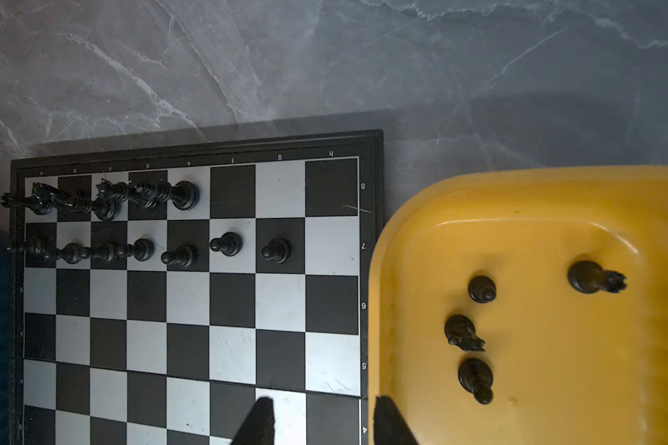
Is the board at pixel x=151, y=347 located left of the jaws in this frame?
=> Yes.
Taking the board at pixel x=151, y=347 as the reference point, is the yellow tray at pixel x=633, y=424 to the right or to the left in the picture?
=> Right.
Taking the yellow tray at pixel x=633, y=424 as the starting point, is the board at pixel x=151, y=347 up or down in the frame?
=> Up.
